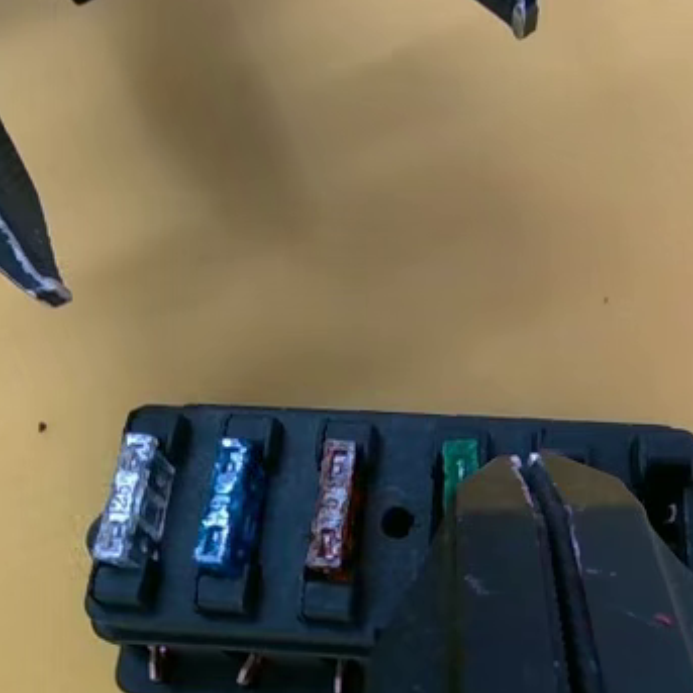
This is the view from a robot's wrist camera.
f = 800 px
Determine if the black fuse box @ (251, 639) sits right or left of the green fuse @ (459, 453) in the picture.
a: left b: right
a
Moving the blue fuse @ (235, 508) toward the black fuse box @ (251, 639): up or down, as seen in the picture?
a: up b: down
b
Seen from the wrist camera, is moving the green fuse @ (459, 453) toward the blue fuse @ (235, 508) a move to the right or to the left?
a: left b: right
a
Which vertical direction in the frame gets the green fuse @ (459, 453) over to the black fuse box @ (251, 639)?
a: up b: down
b
